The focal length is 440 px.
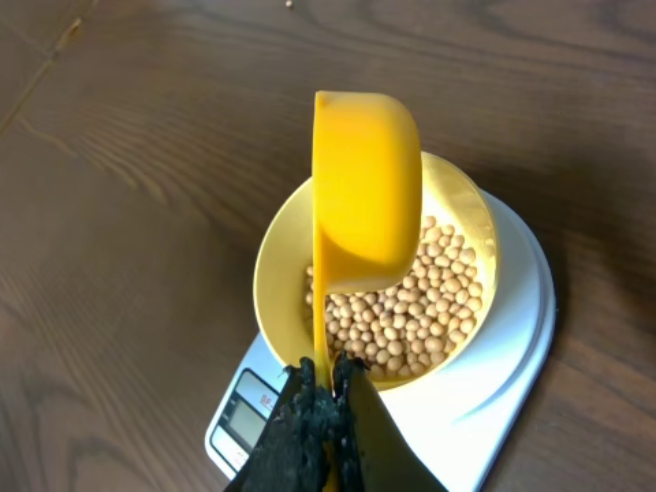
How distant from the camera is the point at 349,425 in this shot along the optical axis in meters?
0.071

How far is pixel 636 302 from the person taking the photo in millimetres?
220

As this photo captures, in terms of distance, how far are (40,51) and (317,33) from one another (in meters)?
0.583

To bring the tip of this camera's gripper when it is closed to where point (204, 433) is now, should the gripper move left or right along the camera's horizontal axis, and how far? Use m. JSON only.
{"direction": "left", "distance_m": 0.082}

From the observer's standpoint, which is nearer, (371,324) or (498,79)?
(371,324)

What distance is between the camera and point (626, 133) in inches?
10.05

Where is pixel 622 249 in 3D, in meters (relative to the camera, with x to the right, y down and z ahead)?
(0.152, 0.002, 0.232)

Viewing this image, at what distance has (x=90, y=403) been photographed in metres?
0.367

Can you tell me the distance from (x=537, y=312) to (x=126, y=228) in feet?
1.264

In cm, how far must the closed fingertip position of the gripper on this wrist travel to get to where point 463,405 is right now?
13.5

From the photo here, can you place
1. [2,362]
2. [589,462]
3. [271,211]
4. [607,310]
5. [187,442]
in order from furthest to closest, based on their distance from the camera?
[2,362] → [271,211] → [187,442] → [607,310] → [589,462]

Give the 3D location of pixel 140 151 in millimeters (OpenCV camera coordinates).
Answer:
(-212, -107, 491)

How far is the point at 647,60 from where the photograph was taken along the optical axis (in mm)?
267

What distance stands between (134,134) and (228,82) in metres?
0.137

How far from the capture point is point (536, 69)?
299mm

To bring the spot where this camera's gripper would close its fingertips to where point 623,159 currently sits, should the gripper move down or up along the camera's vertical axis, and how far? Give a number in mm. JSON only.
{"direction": "up", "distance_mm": 83}

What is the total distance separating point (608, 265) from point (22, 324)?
0.531m

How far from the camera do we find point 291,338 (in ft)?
0.717

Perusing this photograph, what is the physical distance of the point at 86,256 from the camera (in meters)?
0.455

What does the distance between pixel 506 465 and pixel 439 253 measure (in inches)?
4.24

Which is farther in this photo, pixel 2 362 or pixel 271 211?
pixel 2 362

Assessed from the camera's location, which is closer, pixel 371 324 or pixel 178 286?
pixel 371 324

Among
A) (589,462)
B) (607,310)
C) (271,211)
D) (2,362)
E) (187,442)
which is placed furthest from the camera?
(2,362)

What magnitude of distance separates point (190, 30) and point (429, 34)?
336 millimetres

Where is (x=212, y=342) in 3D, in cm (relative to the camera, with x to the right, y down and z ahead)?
(-8.7, 7.3, 33.3)

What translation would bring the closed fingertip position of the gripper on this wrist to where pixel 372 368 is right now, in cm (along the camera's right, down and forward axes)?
(2.5, 2.5, 12.1)

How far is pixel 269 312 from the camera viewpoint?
22.2 centimetres
